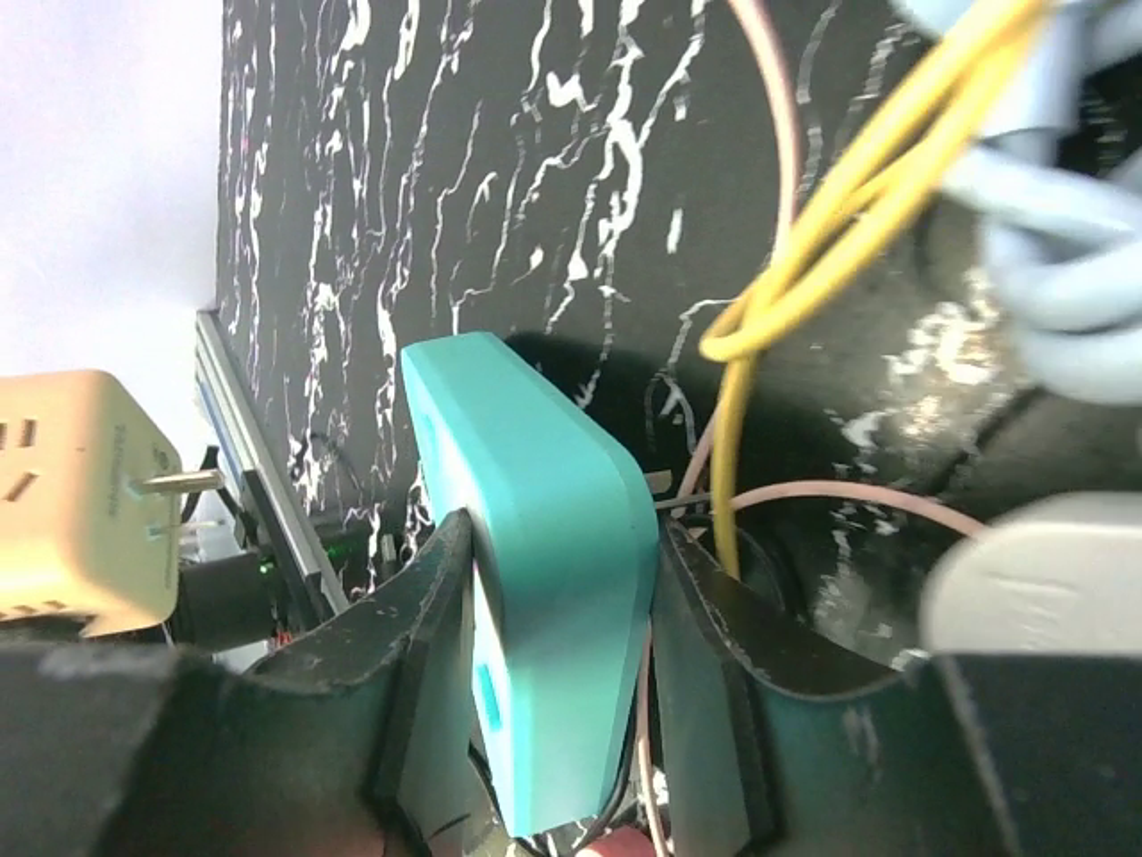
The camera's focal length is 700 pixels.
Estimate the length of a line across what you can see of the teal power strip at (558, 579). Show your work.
True size: about 12.3 cm
Edge pixels: (506, 345), (607, 795)
Apparent size = sqrt((607 - 506)^2 + (795 - 345)^2) = 461 px
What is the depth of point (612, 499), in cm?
12.4
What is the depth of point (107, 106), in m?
0.52
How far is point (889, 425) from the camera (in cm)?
13.3
